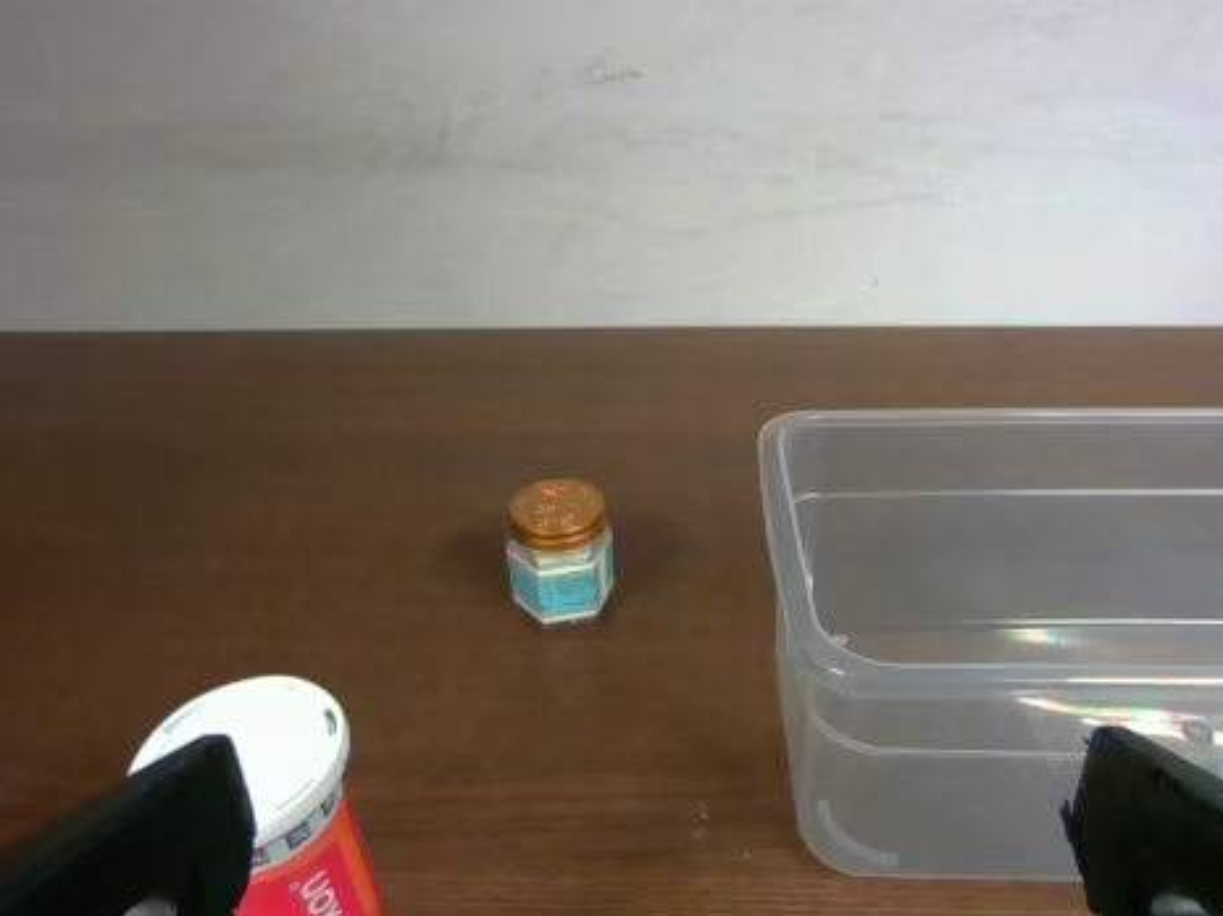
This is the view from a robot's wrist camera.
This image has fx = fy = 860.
Q1. Quick one: depth of the white cap at (274, 712)?
A: 84 mm
B: 164 mm
A1. B

Q2. Grasp planning: width of the gold-lidded Tiger Balm jar at (558, 551)?
A: 367 mm
B: 41 mm
C: 86 mm
D: 177 mm
A2. B

Q3. Work out how long the gold-lidded Tiger Balm jar at (558, 551) is.
A: 138 mm
B: 59 mm
C: 210 mm
D: 90 mm
A3. B

Q4. Give the depth of the gold-lidded Tiger Balm jar at (558, 551) relative to the camera.
A: 480 mm
B: 958 mm
C: 678 mm
D: 340 mm
A4. D

